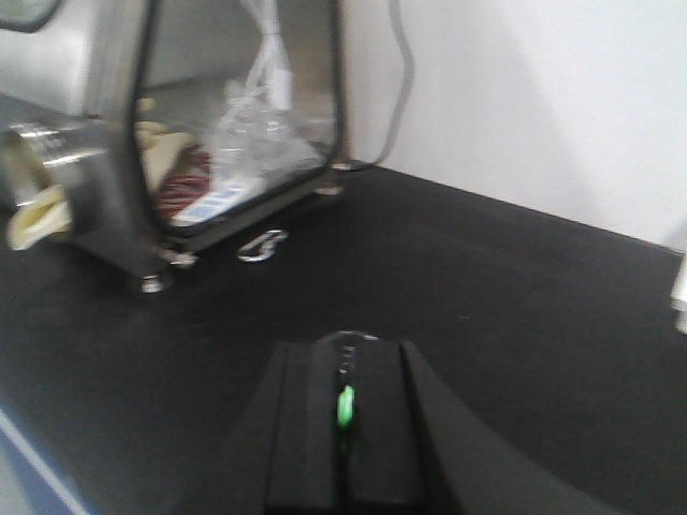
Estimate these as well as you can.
**Question:** If I'm looking through this camera, how far away is the surface at (629,415)?
**Answer:** roughly 49.2 centimetres

**Question:** If I'm looking through this camera, how far away is the surface at (259,20)?
**Answer:** roughly 72.7 centimetres

**Question:** If I'm looking through this camera, how far away is the surface at (302,365)?
**Answer:** roughly 10.8 centimetres

**Question:** If I'm looking through this camera, how far away is the surface at (25,85)?
**Answer:** roughly 57.0 centimetres

**Question:** If I'm looking through this camera, how far away is the surface at (321,428)?
**Answer:** roughly 8.7 centimetres

**Question:** If I'm looking through this camera, how far away is the surface at (234,118)?
**Answer:** roughly 74.5 centimetres

**Question:** Estimate the distance between the camera and the surface at (53,211).
**Answer:** roughly 62.4 centimetres

